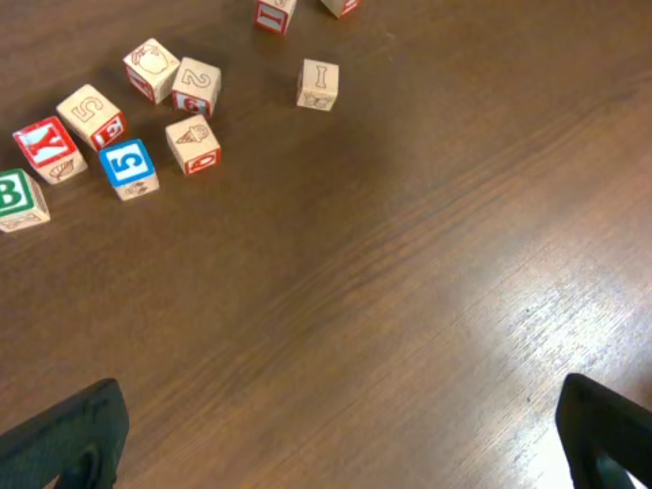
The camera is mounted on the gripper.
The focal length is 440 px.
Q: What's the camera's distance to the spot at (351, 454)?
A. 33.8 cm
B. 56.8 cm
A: A
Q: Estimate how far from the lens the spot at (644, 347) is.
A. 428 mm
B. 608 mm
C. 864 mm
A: A
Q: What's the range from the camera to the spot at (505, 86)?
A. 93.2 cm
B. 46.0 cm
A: B
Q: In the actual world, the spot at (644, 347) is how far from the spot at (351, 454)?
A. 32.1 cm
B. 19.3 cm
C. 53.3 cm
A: A
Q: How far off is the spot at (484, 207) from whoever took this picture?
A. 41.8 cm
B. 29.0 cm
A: A
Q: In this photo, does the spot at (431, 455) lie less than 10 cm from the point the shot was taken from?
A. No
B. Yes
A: A
